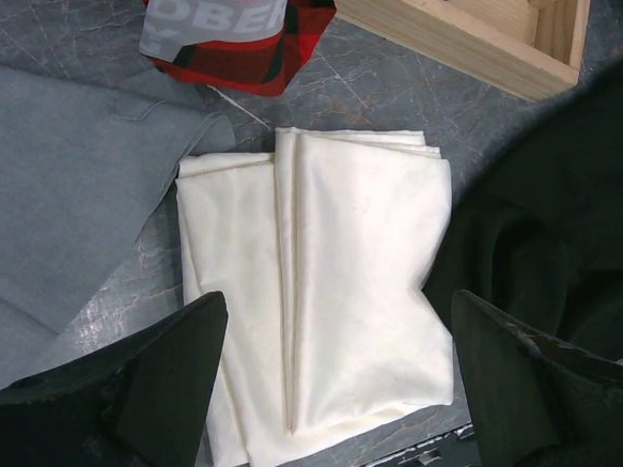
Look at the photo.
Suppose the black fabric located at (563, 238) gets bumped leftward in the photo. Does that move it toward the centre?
yes
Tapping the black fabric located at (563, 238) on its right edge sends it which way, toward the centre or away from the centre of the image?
toward the centre
